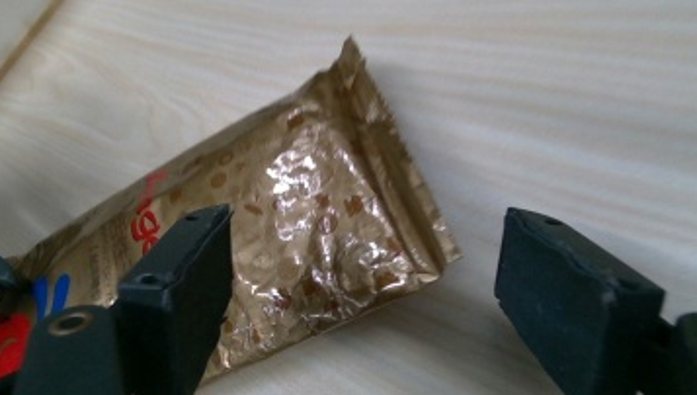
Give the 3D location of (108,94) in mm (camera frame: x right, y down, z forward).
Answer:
(-135, -58, 231)

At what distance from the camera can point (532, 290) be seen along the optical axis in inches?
3.29

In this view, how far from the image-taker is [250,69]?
0.196 metres

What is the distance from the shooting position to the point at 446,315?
0.408ft

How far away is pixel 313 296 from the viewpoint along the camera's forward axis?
11.6 cm

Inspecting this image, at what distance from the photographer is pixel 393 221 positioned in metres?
0.116

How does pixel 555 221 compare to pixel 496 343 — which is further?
pixel 496 343

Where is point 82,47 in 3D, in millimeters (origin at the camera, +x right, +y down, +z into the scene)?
(-172, -97, 263)

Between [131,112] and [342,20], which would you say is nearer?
[342,20]

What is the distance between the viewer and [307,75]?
7.15 inches

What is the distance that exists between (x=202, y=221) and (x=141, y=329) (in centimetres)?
2.7

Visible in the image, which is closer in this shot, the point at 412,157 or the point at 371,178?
the point at 371,178

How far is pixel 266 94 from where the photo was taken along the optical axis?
0.610 feet

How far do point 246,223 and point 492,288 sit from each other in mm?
75

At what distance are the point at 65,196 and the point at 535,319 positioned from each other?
0.728 feet

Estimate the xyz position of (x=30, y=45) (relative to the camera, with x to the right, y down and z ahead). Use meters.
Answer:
(-0.230, -0.110, 0.293)

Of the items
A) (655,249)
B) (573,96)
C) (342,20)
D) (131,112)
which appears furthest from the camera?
(131,112)

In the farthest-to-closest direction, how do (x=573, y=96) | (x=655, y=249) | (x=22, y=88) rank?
(x=22, y=88)
(x=573, y=96)
(x=655, y=249)

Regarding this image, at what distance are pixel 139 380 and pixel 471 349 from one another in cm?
8.7

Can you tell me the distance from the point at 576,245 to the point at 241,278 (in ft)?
0.293

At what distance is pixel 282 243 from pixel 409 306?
1.68 inches

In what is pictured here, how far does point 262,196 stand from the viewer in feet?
0.428

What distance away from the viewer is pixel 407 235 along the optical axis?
4.45 inches
